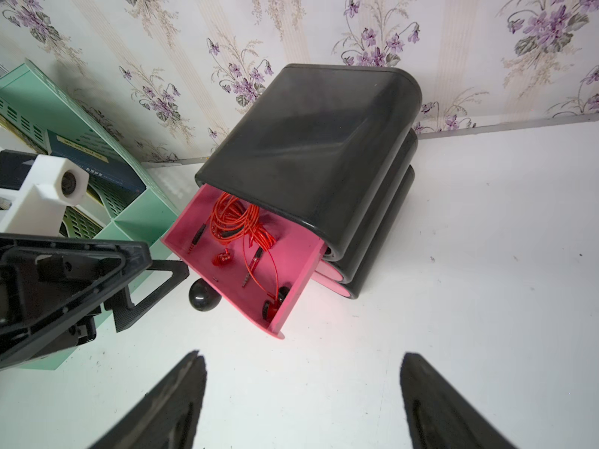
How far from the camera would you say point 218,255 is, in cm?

27.5 cm

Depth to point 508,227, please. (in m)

0.329 m

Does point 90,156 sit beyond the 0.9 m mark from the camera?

no

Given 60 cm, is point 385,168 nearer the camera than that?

yes

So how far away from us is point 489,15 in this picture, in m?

0.328 m

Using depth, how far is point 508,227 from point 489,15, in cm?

25.9 cm

